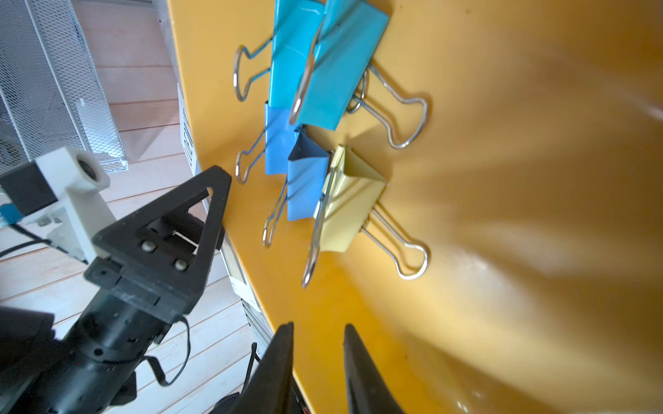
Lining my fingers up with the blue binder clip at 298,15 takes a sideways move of 1.1 cm left.
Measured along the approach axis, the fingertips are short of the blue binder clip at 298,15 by 7.9 cm.
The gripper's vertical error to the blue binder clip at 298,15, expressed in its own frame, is 11.5 cm up.
